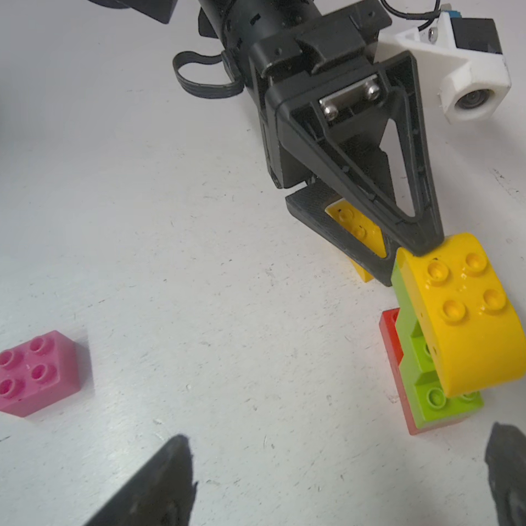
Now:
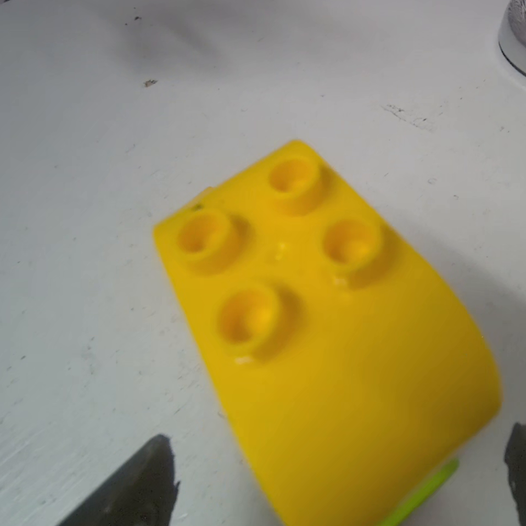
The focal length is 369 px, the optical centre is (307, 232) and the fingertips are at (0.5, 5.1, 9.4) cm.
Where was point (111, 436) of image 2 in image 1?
[282, 325]
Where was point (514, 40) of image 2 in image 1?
out of view
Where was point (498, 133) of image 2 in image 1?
out of view
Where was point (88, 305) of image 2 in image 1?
[270, 242]
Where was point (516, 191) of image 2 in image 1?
out of view
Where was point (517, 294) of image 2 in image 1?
out of view
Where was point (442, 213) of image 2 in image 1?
[509, 266]
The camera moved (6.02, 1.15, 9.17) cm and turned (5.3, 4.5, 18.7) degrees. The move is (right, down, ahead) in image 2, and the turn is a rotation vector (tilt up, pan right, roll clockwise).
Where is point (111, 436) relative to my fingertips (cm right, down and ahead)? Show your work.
In image 1: (282, 325)
Lens distortion: small
Corrected for the turn = (282, 325) rotated by (-5.3, -4.5, -18.7) degrees = (290, 370)
Shift in x = 290 − 111 = 179 px
Pixels from centre = 290 − 307 = -17 px
Depth = (focal length × move right − pixels from centre × move ahead) ÷ shift = (369 × 6.02 − (-17) × 9.17) ÷ 179 = (2221.38 − (-155.89)) ÷ 179 = 2377.27 ÷ 179 = 13.3 cm
Right of the camera ≈ -7.1 cm
Down from the camera ≈ 6.9 cm
Offset = (right, down, depth) − fingertips = (-7.1, 6.9, 13.3) − (0.5, 5.1, 9.4) = (-7.6, 1.8, 3.9) cm
Between the fingers? no
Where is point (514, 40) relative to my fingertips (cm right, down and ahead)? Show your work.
In image 1: out of view, so can't triangulate
Depth by eye ≈ 24.3 cm
Right of the camera ≈ 13.6 cm
Down from the camera ≈ -11.8 cm
Offset = (right, down, depth) − fingertips = (13.6, -11.8, 24.3) − (0.5, 5.1, 9.4) = (13.1, -16.9, 14.9) cm
Between the fingers? no
